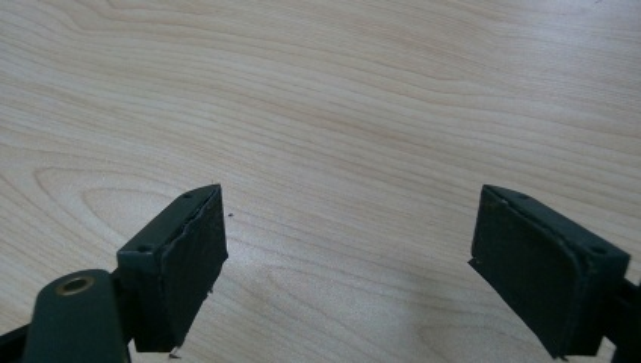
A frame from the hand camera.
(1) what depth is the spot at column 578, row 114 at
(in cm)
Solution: That's 16.2 cm.
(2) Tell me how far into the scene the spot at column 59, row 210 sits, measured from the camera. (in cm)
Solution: Somewhere near 13.7 cm.
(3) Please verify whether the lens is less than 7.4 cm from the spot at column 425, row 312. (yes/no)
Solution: No
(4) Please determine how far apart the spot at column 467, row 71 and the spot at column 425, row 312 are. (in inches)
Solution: 5.1 in
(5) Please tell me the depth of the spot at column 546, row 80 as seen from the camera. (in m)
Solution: Looks like 0.174 m.
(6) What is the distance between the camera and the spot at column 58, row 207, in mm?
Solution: Maybe 138 mm.
